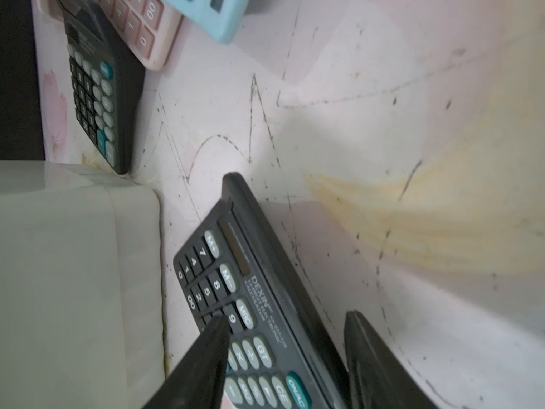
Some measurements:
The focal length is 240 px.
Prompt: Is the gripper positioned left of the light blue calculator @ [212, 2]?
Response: no

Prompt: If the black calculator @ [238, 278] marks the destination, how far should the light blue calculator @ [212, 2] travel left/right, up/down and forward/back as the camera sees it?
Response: right by 0.5 in, down by 5.1 in and back by 0.1 in

